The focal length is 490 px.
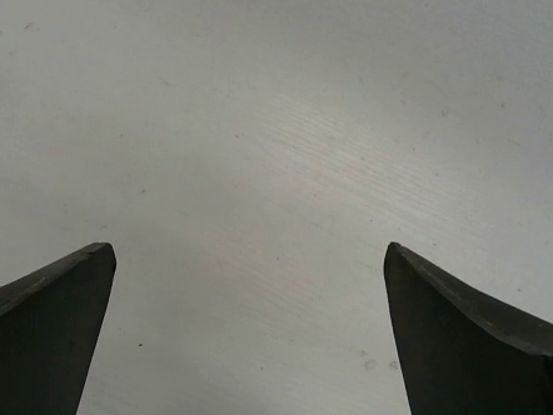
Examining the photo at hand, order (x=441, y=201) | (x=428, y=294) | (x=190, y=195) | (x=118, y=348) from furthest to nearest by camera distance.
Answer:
(x=441, y=201) > (x=190, y=195) > (x=118, y=348) > (x=428, y=294)

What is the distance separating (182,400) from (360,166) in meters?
0.187

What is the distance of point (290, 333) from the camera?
300 millimetres

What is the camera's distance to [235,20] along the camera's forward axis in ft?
1.162

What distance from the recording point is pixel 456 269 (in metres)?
0.325

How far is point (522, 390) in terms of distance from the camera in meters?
0.074

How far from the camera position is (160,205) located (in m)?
0.311

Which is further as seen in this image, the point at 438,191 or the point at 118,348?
the point at 438,191

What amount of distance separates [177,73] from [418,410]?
27.9 centimetres

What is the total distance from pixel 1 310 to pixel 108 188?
228 mm

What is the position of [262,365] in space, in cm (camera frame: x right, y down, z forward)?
(-0.9, 9.4, 29.3)

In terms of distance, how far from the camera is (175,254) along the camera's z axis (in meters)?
0.304

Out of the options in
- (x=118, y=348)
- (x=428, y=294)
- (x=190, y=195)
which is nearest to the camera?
(x=428, y=294)

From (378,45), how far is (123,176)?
208mm

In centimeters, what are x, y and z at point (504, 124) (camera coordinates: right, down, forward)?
(16.7, -6.1, 36.0)

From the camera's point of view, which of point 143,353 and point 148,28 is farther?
point 148,28

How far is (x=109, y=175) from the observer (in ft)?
1.023

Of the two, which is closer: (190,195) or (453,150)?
(190,195)

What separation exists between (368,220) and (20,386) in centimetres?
25.9

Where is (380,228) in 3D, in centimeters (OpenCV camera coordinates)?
(6.9, 1.4, 32.6)

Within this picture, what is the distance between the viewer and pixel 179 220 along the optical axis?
310mm

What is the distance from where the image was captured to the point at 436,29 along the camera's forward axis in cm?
37.5

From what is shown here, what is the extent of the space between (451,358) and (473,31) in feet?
1.131
